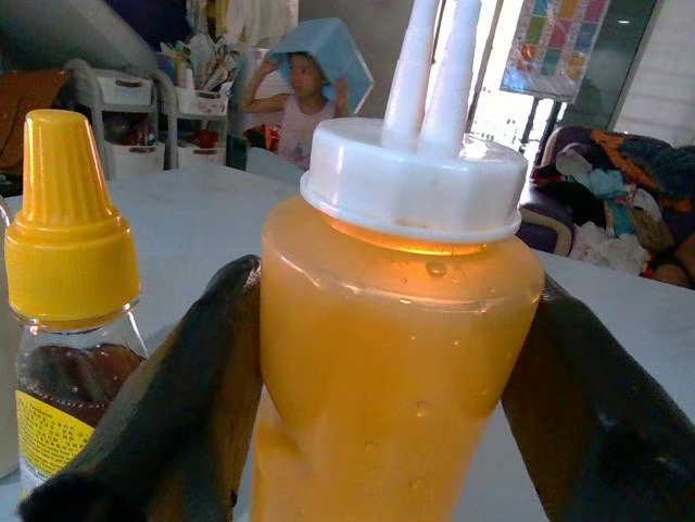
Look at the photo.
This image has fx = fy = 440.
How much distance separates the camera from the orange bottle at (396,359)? 0.064 metres.
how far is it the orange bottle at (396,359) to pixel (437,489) 0.033 metres.
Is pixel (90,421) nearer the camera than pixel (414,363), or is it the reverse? Pixel (414,363).
